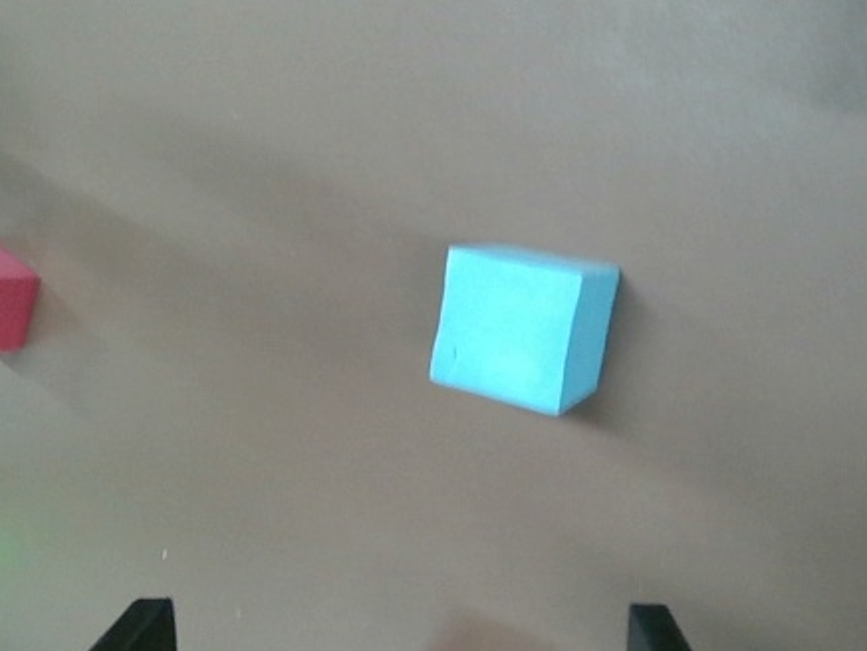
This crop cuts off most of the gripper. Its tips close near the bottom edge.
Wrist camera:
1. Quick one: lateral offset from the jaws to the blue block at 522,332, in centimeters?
Right 3.8 centimeters.
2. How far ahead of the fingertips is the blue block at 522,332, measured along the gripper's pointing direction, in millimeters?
158 millimeters.
